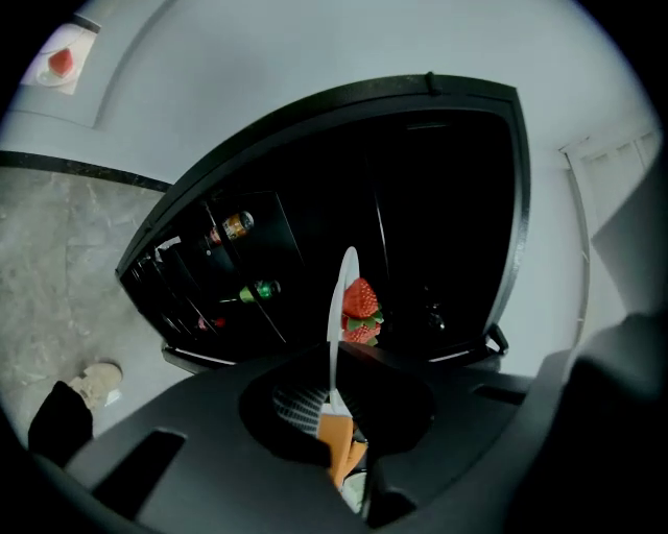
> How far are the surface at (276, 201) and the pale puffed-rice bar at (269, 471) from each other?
Not visible.
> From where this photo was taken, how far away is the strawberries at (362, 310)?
Roughly 5.2 inches.
